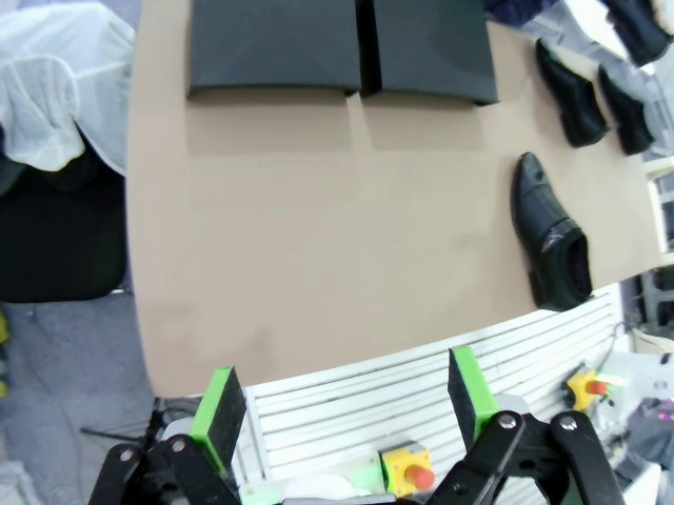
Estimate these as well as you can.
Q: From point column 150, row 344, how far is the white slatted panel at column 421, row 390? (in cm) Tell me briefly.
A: 46.9cm or so.
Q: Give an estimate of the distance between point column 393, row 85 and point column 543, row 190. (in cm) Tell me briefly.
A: Straight line: 30.5cm.
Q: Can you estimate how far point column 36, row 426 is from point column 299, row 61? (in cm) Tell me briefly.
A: approx 145.1cm
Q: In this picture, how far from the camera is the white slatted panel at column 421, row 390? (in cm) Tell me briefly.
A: 65.3cm, roughly.
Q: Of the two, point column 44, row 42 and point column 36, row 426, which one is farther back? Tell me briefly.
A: It's point column 36, row 426.
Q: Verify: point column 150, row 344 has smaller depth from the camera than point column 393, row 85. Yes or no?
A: yes
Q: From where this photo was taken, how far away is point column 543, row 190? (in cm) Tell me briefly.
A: Somewhere near 56.4cm.
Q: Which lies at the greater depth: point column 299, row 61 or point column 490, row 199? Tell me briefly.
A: My answer is point column 490, row 199.
